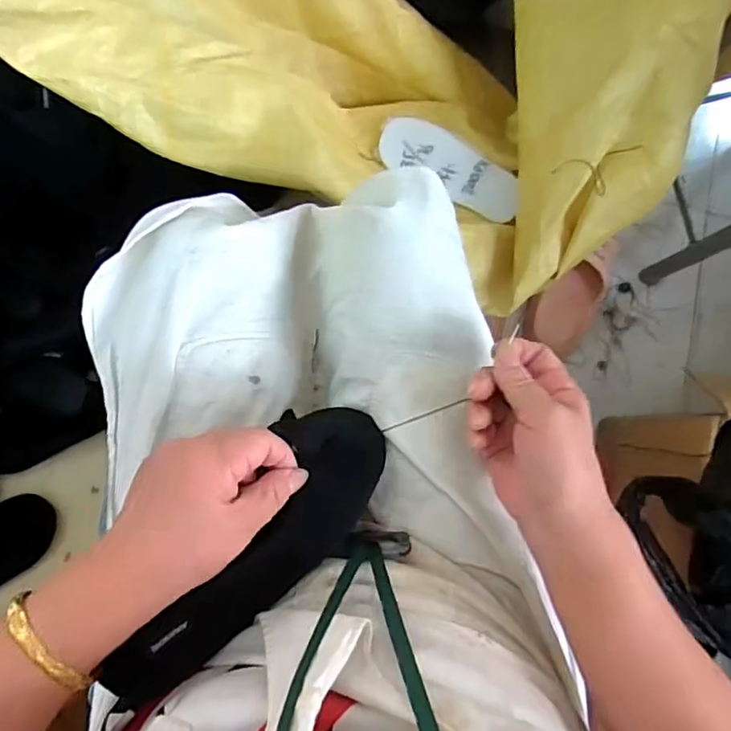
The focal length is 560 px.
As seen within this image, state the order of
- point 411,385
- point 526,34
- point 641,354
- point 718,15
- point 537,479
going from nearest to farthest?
point 537,479, point 411,385, point 718,15, point 526,34, point 641,354

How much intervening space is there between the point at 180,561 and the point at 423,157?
583 millimetres

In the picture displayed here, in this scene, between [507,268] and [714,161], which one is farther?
[714,161]

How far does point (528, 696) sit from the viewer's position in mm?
307

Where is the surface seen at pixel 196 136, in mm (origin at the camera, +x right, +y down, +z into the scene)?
(-179, -242, 595)

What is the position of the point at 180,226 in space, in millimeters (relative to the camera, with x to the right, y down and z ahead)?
(-144, -109, 439)

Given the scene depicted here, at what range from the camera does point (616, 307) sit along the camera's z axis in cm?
91.4

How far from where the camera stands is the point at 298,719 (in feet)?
0.763

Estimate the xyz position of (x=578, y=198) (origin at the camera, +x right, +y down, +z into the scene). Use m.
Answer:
(0.240, -0.188, 0.633)

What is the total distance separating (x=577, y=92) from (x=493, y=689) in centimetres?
57.0

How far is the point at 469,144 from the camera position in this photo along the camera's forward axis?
2.344 ft

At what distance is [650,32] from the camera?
0.551 metres

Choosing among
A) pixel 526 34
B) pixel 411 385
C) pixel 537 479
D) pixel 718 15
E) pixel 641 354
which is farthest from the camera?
pixel 641 354

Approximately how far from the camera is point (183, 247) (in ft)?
1.419

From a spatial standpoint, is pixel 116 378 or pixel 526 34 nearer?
pixel 116 378

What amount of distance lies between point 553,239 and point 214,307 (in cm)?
41.5

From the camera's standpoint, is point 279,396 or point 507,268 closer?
point 279,396

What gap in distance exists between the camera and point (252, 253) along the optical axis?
1.481 feet

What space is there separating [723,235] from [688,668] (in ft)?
2.037

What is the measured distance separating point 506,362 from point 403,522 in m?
0.138

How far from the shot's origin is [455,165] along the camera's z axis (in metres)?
0.716

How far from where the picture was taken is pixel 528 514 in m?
0.352

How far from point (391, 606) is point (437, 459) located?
0.371ft
